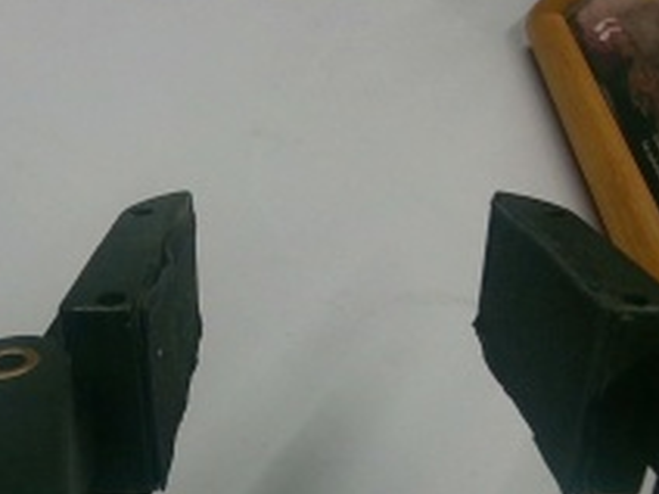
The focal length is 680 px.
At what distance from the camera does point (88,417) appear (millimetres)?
79 millimetres
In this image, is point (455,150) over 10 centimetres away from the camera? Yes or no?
Yes
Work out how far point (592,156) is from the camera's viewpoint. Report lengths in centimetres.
22.5 centimetres
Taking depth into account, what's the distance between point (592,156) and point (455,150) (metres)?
0.044 metres
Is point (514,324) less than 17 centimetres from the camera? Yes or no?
Yes
